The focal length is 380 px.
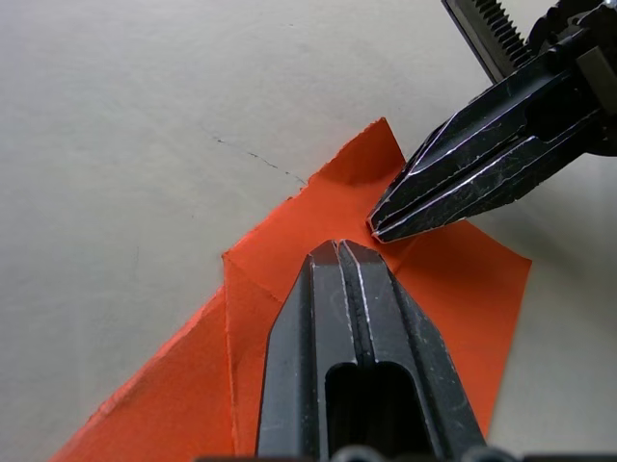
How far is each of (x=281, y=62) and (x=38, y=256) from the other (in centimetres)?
10.5

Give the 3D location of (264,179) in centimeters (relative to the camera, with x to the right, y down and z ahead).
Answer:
(-1.2, -1.4, 11.3)

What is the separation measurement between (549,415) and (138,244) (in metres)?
0.120

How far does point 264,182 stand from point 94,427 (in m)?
0.071

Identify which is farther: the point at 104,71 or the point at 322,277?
the point at 104,71

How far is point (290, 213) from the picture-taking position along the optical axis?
110 millimetres

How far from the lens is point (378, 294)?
69 millimetres

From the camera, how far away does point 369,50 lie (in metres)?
0.169

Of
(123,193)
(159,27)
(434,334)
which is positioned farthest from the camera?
(159,27)

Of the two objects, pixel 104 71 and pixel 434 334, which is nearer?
pixel 434 334

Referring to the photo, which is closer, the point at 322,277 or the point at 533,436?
the point at 322,277

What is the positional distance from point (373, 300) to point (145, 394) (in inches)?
1.95

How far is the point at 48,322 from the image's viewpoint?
0.249 feet

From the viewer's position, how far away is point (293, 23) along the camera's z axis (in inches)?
6.31

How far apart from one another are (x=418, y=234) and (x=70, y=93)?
0.111 m

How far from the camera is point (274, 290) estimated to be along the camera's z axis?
0.096m

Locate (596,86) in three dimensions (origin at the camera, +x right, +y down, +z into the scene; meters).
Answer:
(0.081, -0.039, 0.104)

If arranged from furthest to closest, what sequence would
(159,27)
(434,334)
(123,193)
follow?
(159,27), (123,193), (434,334)

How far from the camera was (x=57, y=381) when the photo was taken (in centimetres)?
7.2

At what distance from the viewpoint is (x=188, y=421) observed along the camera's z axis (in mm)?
76

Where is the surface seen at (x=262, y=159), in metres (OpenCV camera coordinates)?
(-0.013, -0.021, 0.116)

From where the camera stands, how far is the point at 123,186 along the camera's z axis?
9.6 cm

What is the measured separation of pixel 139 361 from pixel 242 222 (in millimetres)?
42
